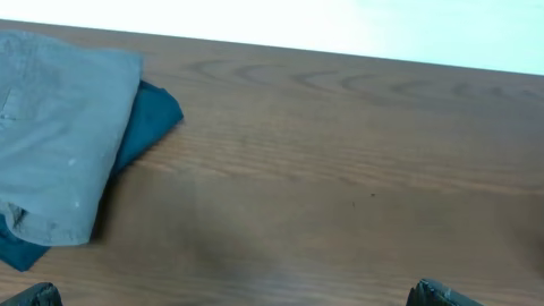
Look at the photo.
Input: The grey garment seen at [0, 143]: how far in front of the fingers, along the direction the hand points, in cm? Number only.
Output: 31.1
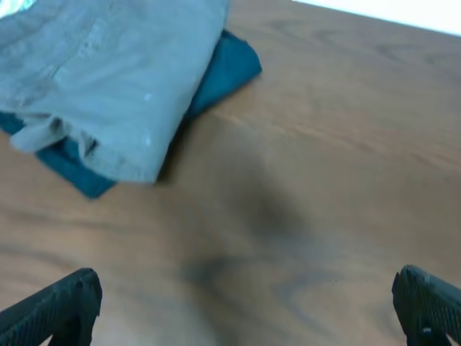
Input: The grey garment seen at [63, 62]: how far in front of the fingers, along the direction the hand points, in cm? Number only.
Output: 30.2
